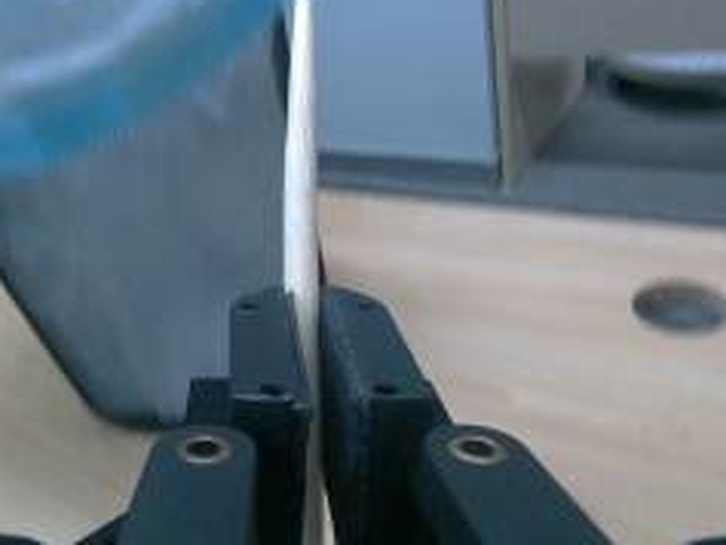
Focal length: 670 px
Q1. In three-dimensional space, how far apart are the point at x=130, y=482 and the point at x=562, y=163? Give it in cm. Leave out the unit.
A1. 158.1

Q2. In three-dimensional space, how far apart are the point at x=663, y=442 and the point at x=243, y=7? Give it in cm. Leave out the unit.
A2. 27.9

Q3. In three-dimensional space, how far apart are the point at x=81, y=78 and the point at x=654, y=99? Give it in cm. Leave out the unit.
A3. 197.3

